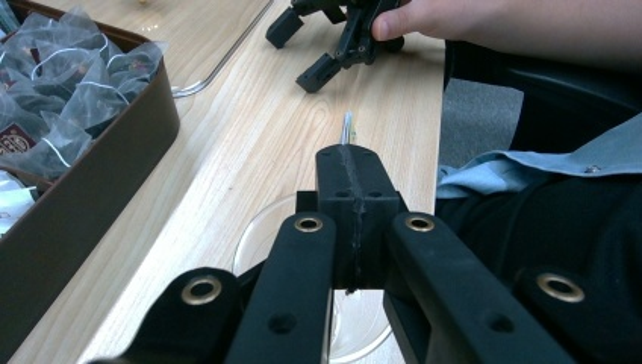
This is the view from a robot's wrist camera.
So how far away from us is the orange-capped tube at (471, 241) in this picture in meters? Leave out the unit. No orange-capped tube visible.
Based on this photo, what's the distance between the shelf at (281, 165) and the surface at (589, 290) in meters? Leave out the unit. Not in view.
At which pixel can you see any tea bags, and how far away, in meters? (52, 84), 0.205 m
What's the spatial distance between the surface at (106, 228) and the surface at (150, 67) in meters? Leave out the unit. 0.115
